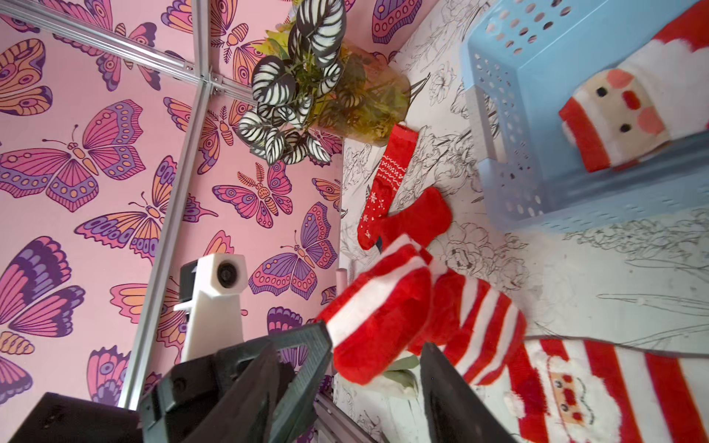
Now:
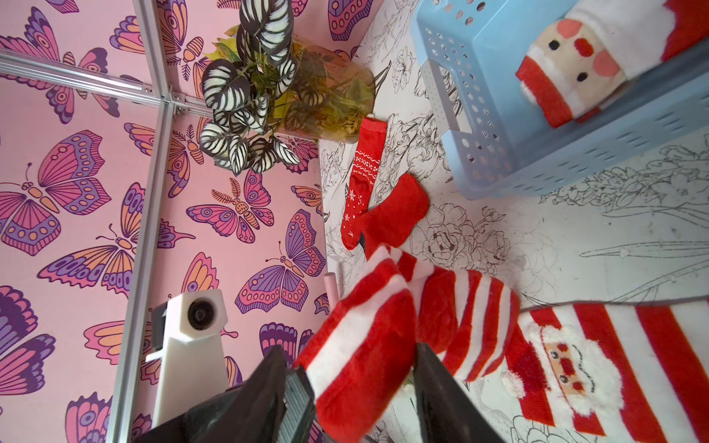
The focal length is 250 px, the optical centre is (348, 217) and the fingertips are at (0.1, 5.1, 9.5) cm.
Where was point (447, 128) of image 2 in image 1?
[486, 157]
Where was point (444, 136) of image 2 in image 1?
[482, 163]
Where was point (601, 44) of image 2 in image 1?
[649, 101]
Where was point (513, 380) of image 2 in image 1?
[514, 401]
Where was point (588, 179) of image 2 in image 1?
[616, 225]
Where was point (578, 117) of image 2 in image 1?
[615, 166]
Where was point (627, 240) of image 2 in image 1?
[646, 290]
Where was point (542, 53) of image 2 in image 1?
[588, 97]
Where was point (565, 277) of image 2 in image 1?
[579, 314]
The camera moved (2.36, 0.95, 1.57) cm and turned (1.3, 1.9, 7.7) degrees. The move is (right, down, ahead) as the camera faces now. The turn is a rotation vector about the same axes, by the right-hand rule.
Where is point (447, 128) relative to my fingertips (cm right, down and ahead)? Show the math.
Match in image 1: (486, 157)
Lens distortion: small, but non-square pixels can throw off triangulation
Depth by eye ≈ 21.1 cm
Right of the camera ≈ 8.4 cm
Down from the camera ≈ -7.0 cm
Offset = (right, down, depth) − fingertips = (8.4, -7.0, 21.1) − (0.1, 5.1, 9.5) = (8.3, -12.1, 11.6) cm
Would the fingertips close on that exact spot? no
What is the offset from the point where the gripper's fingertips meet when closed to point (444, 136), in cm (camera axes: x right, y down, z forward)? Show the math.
Match in image 1: (482, 163)
Lens distortion: small
Without the rotation = (482, 163) rotated by (-1.3, -1.9, -7.7) degrees = (463, 153)
Disparity in x = 463 − 444 = 19 px
Pixels from centre = 463 − 348 = 115 px
Depth = (focal length × move right − pixels from centre × move ahead) / disparity = (250 × 2.36 − 115 × 1.57) / 19 = (590 − 180.55) / 19 = 409.45 / 19 = 21.6 cm
Right of the camera ≈ 8.3 cm
Down from the camera ≈ -6.5 cm
Offset = (right, down, depth) − fingertips = (8.3, -6.5, 21.6) − (0.1, 5.1, 9.5) = (8.2, -11.6, 12.1) cm
Would the fingertips close on that exact spot? no
